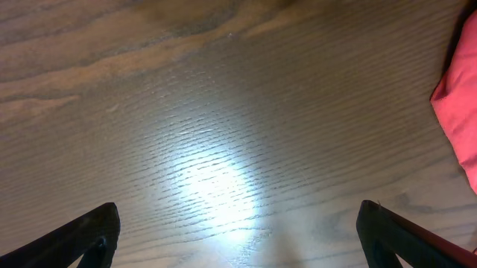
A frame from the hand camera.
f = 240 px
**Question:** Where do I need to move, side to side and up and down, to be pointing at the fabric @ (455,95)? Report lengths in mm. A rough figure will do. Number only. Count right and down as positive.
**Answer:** [175, -18]

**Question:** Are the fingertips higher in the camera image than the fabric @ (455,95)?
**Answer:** no

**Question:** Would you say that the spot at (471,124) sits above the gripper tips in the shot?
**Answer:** yes

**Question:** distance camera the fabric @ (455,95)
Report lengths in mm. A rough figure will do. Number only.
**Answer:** 192

